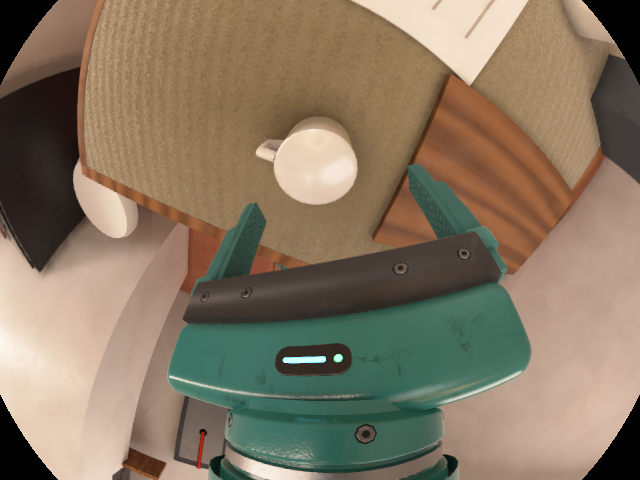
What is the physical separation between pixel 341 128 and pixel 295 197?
88 mm

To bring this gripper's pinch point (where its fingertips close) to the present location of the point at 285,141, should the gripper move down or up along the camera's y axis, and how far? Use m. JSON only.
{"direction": "up", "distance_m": 0.051}

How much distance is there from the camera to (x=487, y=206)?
264 mm

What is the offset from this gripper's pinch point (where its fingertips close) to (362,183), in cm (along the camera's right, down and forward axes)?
(4.8, -4.2, 12.4)

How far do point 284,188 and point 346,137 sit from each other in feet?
0.250

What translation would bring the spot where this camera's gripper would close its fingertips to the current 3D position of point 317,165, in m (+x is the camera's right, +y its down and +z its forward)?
(-0.011, -0.033, 0.031)

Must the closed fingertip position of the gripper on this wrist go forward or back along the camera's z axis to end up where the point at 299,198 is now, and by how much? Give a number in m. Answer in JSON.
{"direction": "forward", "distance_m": 0.054}

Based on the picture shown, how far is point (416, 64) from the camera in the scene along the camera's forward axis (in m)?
0.164

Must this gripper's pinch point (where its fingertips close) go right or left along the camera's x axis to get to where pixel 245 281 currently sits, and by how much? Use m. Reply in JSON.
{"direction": "left", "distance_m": 0.035}

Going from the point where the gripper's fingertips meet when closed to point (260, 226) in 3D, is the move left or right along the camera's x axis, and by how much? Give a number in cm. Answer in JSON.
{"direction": "left", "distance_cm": 5.2}

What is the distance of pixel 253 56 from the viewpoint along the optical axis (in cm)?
16.6

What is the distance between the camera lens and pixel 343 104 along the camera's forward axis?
0.675 feet

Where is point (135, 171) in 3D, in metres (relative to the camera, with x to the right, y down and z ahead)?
(-0.312, -0.116, 0.254)

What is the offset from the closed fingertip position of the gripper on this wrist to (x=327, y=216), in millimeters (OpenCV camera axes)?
(3, -2, 163)

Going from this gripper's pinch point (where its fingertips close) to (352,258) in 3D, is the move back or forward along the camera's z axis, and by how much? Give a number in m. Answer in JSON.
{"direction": "back", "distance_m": 0.082}

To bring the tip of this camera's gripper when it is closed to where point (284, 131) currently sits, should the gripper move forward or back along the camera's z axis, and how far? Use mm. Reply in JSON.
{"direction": "forward", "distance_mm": 81}

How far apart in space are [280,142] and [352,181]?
0.095m

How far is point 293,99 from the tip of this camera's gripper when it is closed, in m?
0.141

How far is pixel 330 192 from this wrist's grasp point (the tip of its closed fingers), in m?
0.050

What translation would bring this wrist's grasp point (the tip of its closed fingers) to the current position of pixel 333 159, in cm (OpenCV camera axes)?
(0.3, -3.7, 2.7)
